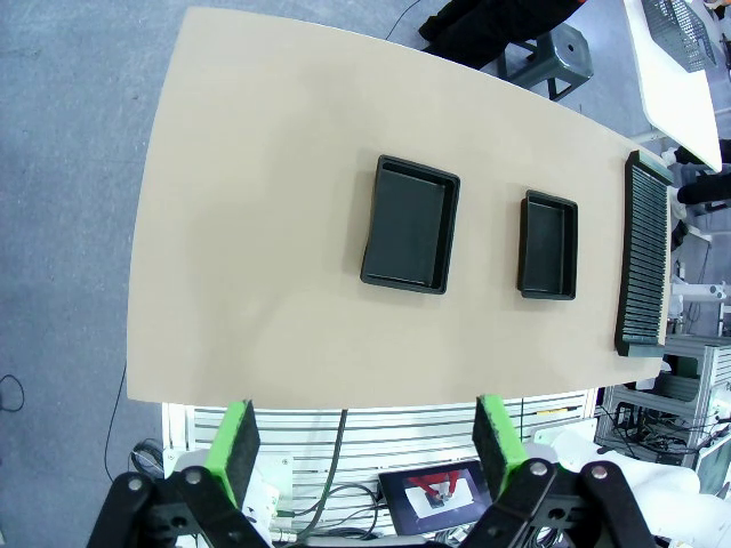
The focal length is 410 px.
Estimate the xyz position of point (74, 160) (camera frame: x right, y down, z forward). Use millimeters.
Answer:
(-1032, -423, 1157)

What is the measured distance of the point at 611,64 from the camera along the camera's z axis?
7.011 feet

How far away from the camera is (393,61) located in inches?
24.20

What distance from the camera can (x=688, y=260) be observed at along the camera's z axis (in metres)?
2.431

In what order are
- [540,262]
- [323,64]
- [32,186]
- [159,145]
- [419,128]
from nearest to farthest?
1. [159,145]
2. [323,64]
3. [419,128]
4. [540,262]
5. [32,186]

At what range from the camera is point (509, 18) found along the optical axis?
1142mm

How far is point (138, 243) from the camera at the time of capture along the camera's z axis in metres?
0.494

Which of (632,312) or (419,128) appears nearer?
(419,128)

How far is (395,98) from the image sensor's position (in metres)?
0.616

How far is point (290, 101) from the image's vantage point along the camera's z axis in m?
0.560

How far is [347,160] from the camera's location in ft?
1.944

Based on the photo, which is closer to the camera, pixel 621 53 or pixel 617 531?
pixel 617 531

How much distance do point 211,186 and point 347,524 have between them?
0.692 meters

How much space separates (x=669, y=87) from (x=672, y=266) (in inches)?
72.44

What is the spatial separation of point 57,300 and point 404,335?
1253 mm

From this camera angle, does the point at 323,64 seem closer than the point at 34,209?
Yes

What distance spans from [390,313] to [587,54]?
1613 millimetres

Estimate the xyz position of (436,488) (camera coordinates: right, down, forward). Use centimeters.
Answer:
(14.4, 42.6, 76.3)

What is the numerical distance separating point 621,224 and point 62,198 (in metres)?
1.695

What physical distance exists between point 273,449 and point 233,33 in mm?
702

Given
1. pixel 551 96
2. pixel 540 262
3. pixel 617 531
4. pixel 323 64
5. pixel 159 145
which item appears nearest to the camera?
pixel 617 531

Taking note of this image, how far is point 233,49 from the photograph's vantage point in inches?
20.71

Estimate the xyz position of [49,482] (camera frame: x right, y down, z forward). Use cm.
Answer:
(-123.9, 79.2, 112.1)
